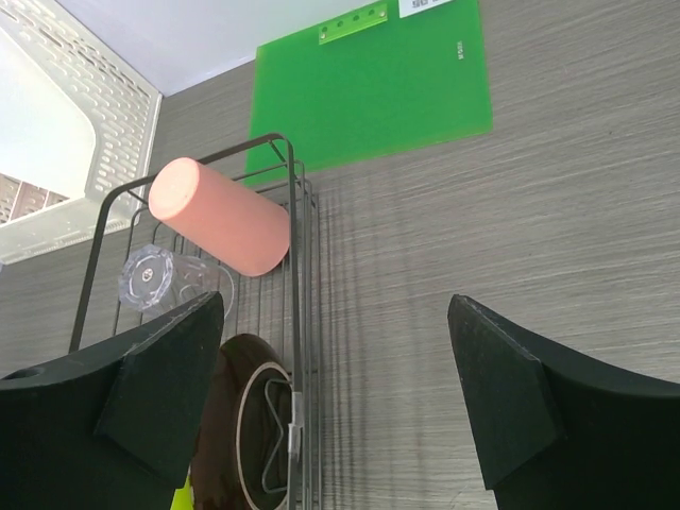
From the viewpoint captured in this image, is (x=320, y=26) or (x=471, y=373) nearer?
(x=471, y=373)

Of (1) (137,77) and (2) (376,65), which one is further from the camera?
(1) (137,77)

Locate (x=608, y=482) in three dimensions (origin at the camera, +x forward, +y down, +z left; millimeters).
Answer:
(65, 36, -42)

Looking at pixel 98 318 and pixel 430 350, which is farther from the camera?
pixel 98 318

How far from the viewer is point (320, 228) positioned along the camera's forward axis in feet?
1.533

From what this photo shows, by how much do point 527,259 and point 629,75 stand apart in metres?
0.201

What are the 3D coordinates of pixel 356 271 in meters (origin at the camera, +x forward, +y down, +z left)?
(0.429, 0.017, -0.015)

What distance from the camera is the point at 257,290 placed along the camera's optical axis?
1.555 ft

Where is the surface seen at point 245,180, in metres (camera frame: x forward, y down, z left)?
(0.545, -0.098, 0.125)

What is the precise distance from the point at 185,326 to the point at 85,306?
0.380 meters

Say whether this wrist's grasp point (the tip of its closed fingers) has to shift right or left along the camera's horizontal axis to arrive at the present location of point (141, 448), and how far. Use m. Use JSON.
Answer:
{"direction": "left", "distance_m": 0.041}

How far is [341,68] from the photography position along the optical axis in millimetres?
538

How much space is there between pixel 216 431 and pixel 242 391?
0.105 ft

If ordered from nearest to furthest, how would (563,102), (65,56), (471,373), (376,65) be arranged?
(471,373)
(563,102)
(376,65)
(65,56)

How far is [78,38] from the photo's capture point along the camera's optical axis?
0.580 metres

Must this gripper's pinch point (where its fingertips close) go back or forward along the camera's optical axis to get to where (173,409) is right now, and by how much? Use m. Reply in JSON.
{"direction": "back", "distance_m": 0.043}

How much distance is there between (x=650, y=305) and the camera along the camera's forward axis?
312mm

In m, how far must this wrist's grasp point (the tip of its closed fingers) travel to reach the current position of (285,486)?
0.233

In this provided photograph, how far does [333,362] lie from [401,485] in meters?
0.121

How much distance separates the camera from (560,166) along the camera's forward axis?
37.9cm

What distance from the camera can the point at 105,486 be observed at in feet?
0.259

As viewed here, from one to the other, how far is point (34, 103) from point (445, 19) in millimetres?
541

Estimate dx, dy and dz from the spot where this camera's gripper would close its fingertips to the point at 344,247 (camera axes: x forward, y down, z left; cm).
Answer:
(29.6, -2.6, -0.6)

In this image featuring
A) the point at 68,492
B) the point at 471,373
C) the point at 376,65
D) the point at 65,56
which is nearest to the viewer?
the point at 68,492

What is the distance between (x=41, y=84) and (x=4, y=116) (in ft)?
0.234

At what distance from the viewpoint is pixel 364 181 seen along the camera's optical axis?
46.5cm

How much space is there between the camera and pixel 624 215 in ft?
1.123
